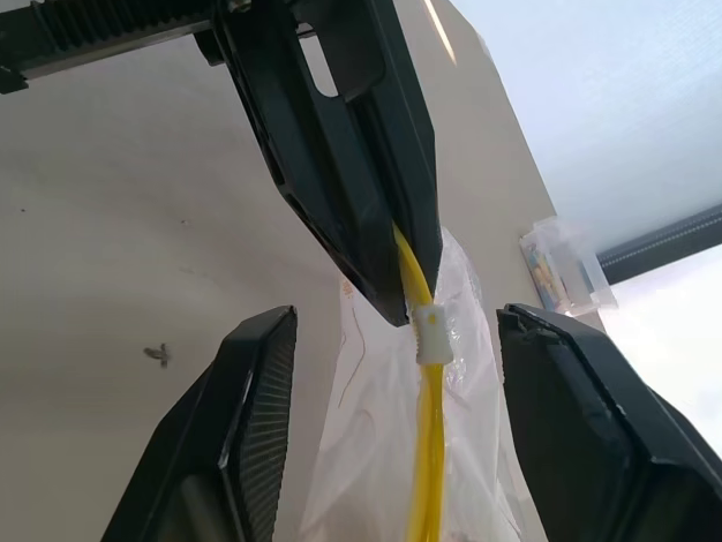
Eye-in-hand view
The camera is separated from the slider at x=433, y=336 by 9 cm.
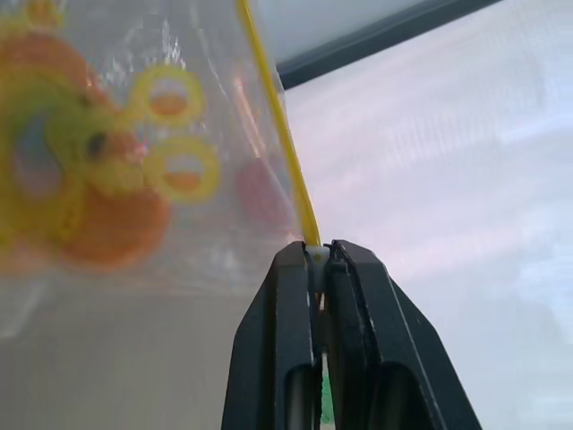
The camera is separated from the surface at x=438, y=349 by 6 cm.
